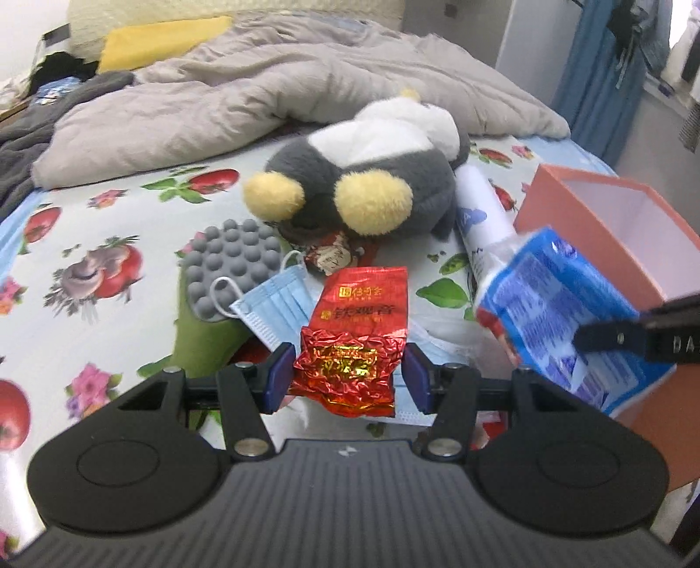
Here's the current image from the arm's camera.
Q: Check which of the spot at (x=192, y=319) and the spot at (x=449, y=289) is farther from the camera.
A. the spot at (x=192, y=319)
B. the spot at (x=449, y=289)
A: B.
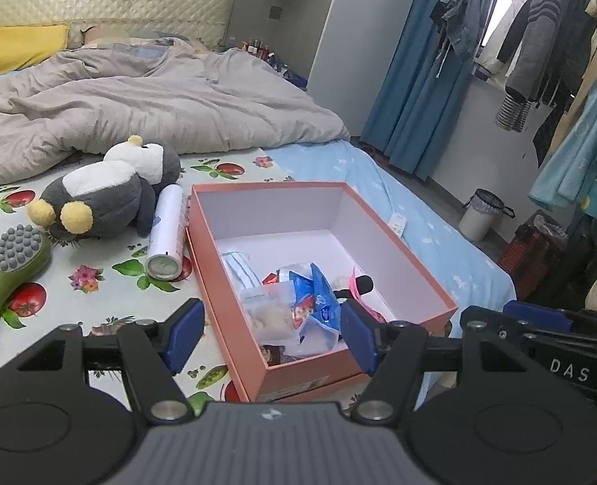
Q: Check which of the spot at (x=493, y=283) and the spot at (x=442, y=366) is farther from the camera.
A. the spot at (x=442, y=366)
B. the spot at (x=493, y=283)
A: B.
